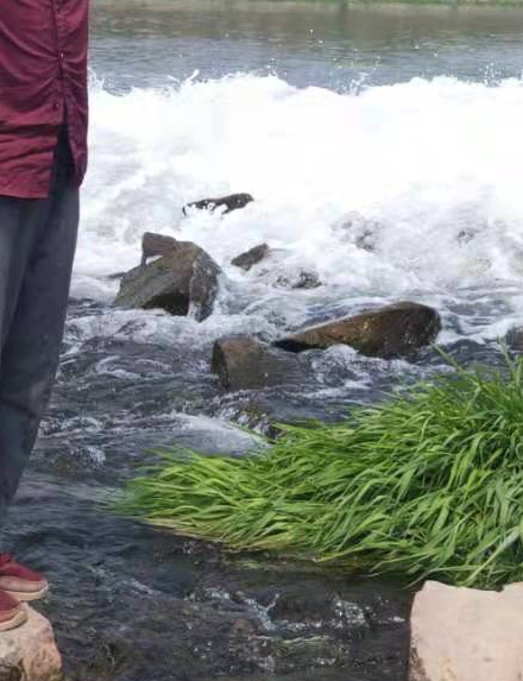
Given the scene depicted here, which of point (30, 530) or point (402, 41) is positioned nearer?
point (30, 530)

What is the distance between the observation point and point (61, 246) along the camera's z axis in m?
3.46

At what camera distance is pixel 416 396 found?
5324 millimetres

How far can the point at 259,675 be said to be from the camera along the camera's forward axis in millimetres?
3830

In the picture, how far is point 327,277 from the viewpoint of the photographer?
9279mm

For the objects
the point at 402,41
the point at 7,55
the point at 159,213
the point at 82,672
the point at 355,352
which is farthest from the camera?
the point at 402,41

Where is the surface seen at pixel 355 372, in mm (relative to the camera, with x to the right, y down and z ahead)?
(475, 161, 6915)

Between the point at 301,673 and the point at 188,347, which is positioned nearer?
the point at 301,673

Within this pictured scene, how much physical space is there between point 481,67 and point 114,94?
40.5 feet

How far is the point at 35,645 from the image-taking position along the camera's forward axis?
3620mm

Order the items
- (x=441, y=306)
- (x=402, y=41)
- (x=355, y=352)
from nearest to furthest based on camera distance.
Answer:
1. (x=355, y=352)
2. (x=441, y=306)
3. (x=402, y=41)

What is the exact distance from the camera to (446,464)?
4.70 metres

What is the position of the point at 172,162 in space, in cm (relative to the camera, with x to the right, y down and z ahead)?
(-82, -164, 1257)

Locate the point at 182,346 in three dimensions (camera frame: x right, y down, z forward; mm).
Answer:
(-425, 31, 7339)

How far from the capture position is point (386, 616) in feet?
13.9

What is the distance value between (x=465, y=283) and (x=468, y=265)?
0.40 m

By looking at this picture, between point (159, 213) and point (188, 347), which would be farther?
point (159, 213)

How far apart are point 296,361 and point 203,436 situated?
112 cm

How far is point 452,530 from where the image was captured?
14.6 ft

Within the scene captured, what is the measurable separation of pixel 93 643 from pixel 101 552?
70cm

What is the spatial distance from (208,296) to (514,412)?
3595 mm

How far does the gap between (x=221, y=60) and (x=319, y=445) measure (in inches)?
910

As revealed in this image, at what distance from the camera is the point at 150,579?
441 cm
